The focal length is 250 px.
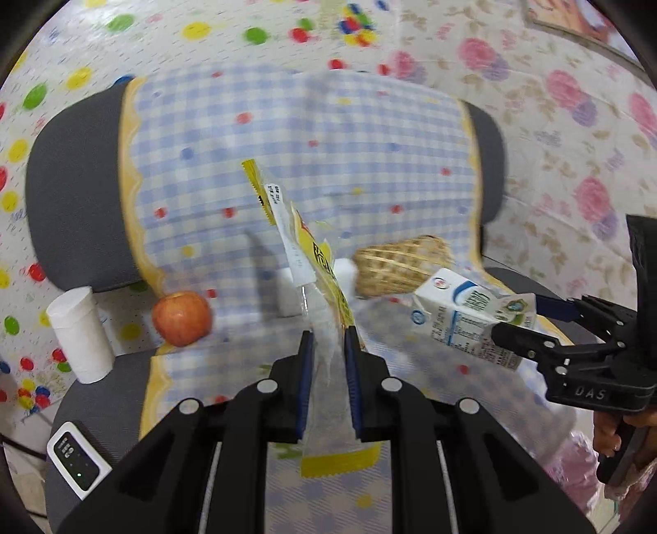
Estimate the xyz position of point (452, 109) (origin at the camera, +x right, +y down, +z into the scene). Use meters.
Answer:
(0.239, -0.320, 0.359)

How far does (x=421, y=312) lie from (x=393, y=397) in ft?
0.488

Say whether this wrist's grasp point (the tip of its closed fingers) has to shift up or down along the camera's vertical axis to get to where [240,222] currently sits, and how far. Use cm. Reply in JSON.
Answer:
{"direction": "up", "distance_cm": 9.9}

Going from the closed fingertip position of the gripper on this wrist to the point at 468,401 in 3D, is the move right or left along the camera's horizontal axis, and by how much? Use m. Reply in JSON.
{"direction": "right", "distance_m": 0.045}

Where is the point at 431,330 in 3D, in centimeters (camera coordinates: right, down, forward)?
(9.1, 4.6, 20.5)

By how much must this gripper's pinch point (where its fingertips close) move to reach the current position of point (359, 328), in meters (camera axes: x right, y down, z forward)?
(0.042, 0.030, 0.186)

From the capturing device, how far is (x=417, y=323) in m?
0.213

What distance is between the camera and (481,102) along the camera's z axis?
17.63 inches

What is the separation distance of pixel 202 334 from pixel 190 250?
0.349 feet

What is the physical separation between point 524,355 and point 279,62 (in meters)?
0.588

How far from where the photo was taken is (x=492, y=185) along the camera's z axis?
1.389 feet

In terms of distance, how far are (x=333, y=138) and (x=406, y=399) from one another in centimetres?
32.5

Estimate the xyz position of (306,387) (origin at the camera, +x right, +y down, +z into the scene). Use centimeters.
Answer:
(-0.7, 3.8, 8.2)

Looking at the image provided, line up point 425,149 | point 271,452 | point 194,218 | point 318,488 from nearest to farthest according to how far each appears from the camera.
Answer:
1. point 318,488
2. point 271,452
3. point 194,218
4. point 425,149

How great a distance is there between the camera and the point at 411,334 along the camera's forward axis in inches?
11.46

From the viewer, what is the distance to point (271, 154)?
0.266m

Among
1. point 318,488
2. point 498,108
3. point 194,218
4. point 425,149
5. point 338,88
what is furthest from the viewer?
point 498,108

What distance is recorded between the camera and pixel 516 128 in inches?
16.19

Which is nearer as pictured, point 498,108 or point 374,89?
point 374,89

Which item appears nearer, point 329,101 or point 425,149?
point 329,101

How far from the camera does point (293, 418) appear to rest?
0.069 m

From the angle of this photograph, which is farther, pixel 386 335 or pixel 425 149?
pixel 425 149

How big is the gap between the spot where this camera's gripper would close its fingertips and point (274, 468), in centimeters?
13.0

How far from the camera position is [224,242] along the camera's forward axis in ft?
0.941

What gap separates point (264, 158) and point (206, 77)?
0.474ft

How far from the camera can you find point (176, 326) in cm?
26.0

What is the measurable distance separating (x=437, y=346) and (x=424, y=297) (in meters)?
0.110
